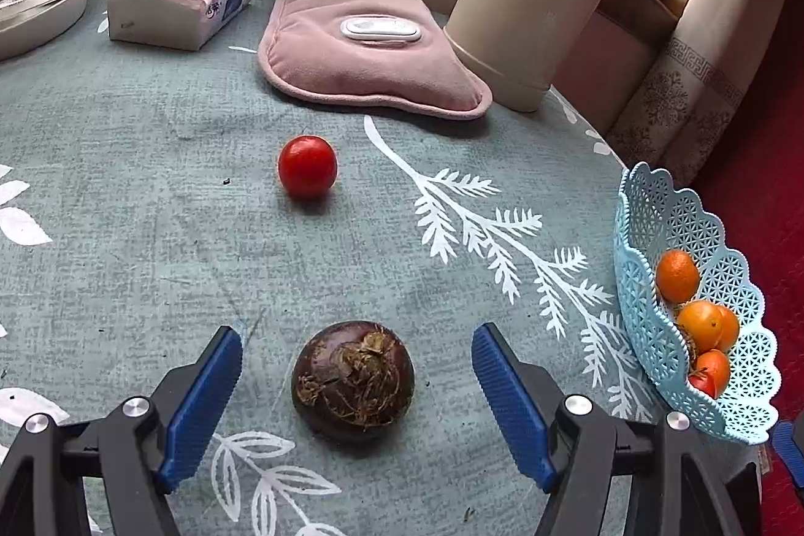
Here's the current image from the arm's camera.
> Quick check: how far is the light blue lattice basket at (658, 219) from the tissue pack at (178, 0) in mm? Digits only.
406
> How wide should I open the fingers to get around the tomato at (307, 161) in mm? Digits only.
28
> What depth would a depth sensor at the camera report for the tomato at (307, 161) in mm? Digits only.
171
